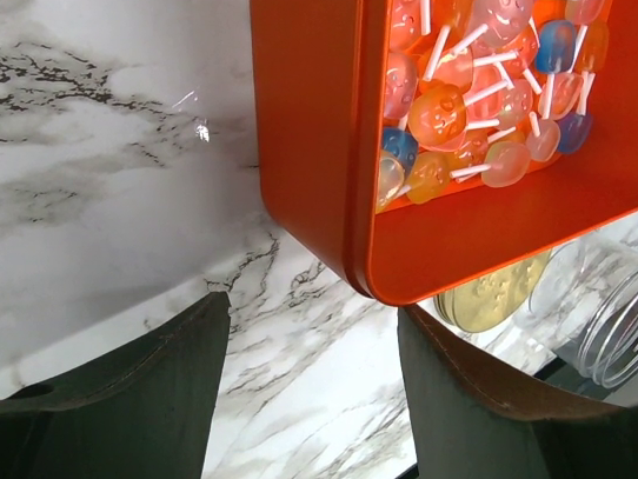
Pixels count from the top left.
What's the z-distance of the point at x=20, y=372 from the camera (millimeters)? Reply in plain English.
The distance between the lens and the point at x=20, y=372 is 145mm.

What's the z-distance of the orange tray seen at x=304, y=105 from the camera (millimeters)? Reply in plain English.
The distance between the lens and the orange tray seen at x=304, y=105 is 121mm.

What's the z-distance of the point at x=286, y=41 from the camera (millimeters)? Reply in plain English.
The distance between the lens and the point at x=286, y=41 is 121mm.

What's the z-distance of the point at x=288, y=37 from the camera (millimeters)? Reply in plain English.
The distance between the lens and the point at x=288, y=37 is 119mm.

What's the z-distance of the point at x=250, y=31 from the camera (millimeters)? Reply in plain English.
The distance between the lens and the point at x=250, y=31 is 138mm.

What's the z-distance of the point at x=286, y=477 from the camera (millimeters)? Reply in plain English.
The distance between the lens and the point at x=286, y=477 is 245mm.

